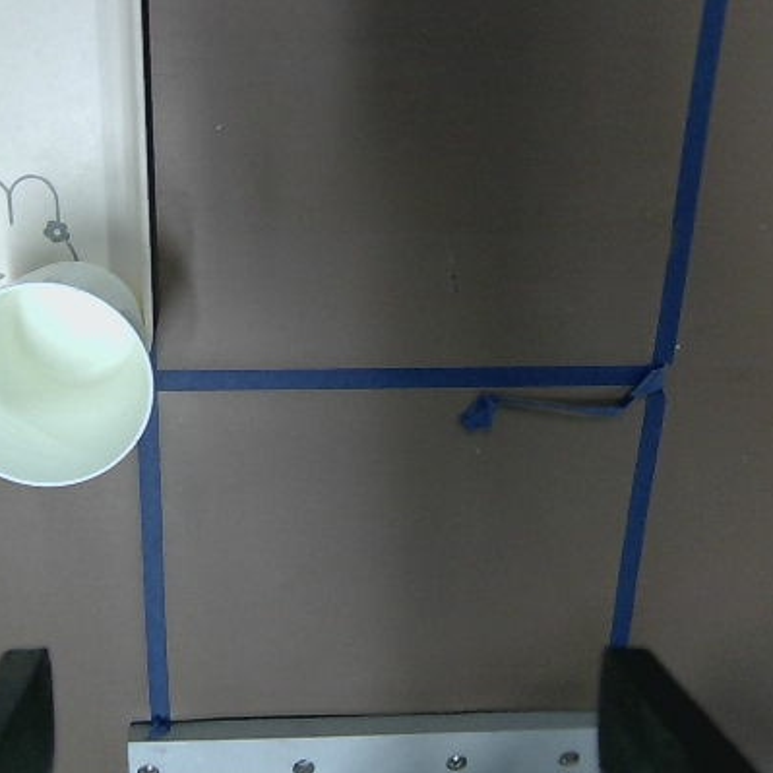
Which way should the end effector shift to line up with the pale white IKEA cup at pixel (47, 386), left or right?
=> left
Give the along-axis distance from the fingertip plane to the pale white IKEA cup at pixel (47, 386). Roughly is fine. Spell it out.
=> nine inches
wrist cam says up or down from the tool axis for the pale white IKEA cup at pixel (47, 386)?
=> up
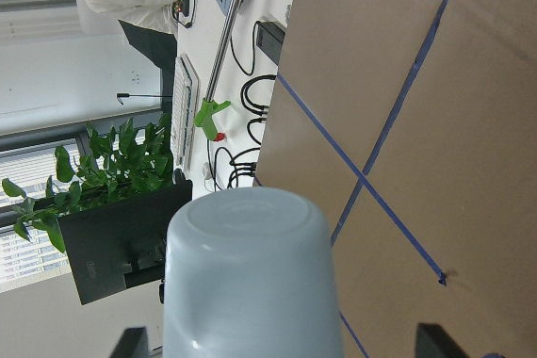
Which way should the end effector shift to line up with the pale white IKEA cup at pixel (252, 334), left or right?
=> left
